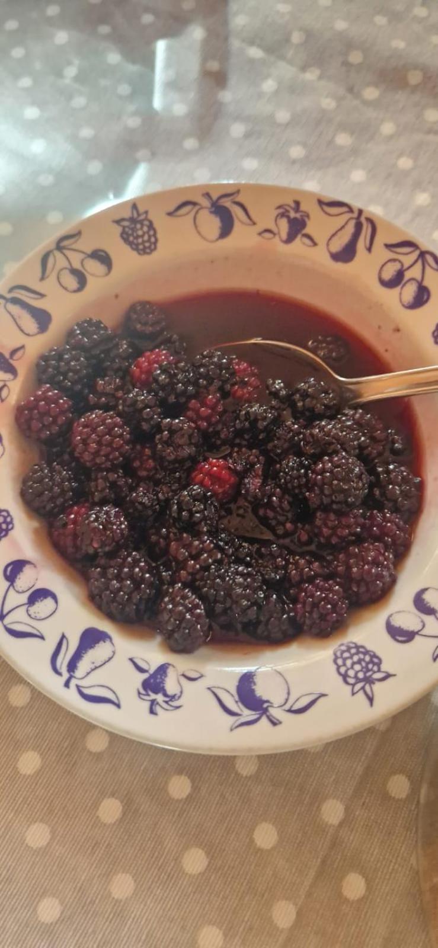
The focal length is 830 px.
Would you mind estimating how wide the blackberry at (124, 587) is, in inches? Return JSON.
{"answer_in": 0.8}
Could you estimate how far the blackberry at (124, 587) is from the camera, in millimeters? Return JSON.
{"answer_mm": 260}
